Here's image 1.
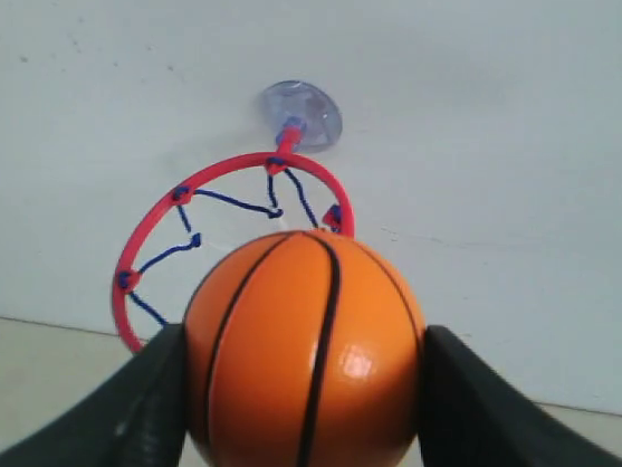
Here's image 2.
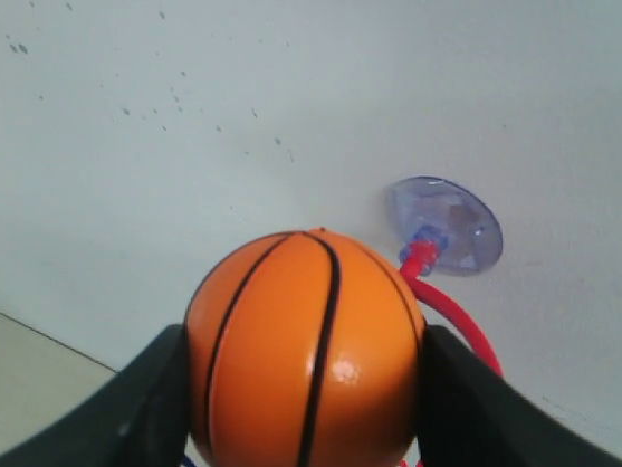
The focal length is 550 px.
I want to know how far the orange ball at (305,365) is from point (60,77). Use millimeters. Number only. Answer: 226
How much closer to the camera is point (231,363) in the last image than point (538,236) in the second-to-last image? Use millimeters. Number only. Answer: 158
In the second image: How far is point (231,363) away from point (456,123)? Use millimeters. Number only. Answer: 93
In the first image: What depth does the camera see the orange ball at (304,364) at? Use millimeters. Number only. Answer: 100
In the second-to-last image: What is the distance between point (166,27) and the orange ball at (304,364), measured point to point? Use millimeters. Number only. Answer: 189
